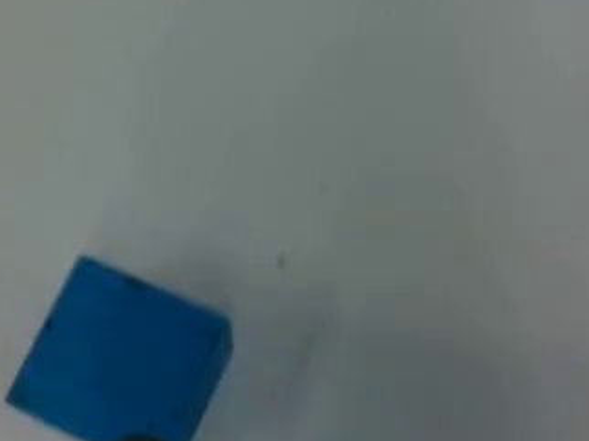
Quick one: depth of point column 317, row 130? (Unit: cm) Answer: 39.7 centimeters.
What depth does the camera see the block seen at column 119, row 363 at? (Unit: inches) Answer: 12.6 inches.
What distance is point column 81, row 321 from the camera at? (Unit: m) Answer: 0.324 meters.
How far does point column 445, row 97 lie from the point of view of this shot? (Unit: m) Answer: 0.401 meters.
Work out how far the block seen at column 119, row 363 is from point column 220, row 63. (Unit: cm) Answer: 13.3 centimeters.
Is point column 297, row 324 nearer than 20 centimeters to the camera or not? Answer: No.
